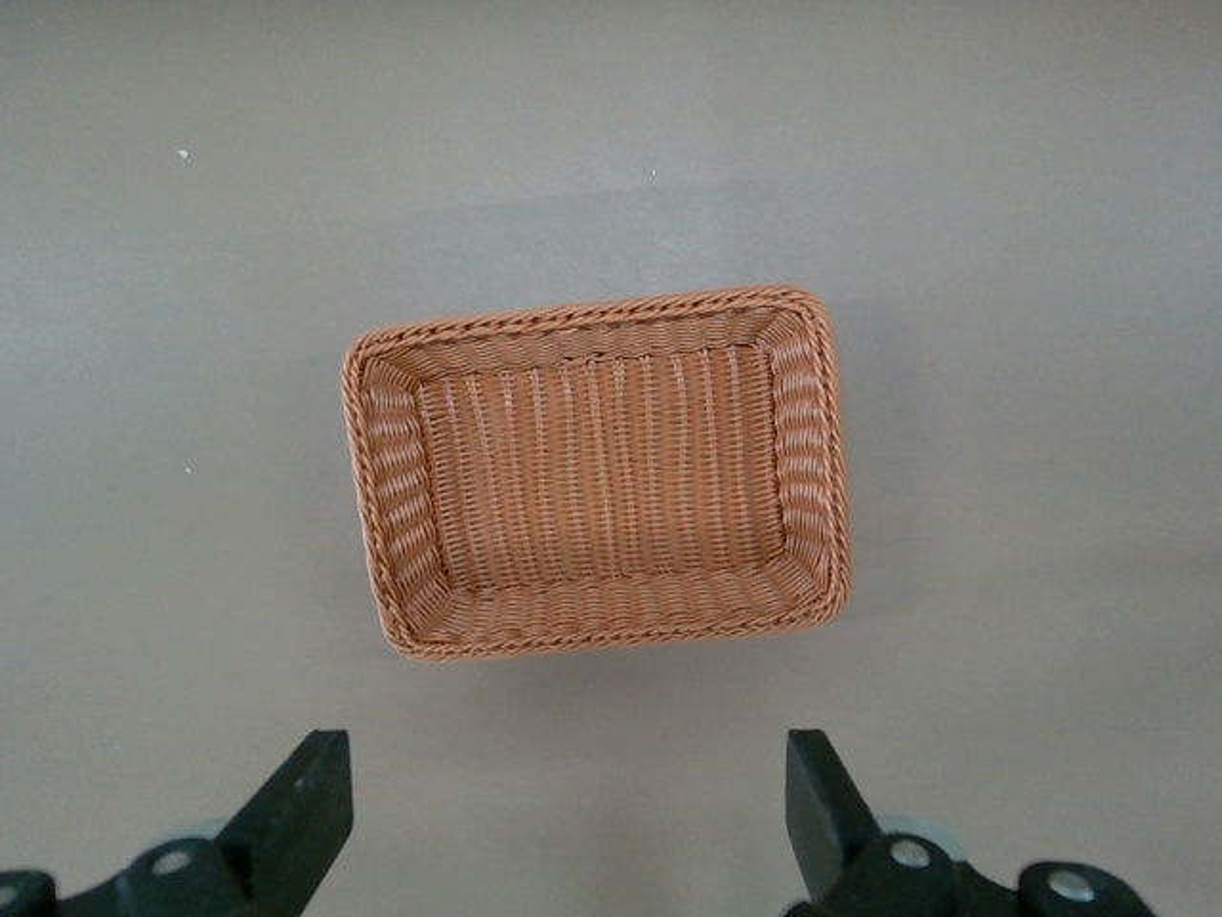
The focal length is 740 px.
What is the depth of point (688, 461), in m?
0.577
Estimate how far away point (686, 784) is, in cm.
61.1
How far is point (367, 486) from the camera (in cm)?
51.2
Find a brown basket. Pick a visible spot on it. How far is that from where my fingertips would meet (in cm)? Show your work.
Where the fingertips would meet: pixel (570, 746), depth ≈ 16.4 cm
Brown basket: pixel (592, 316), depth ≈ 50.2 cm
Forward = object depth − fingertip depth = 50.2 − 16.4 = 33.8 cm
Right of the fingertips ≈ -0.6 cm
Down from the fingertips ≈ -16.4 cm
Straight-line distance = √(forward² + right² + down²) = √(33.8² + (-0.6)² + (-16.4)²) = 37.6 cm
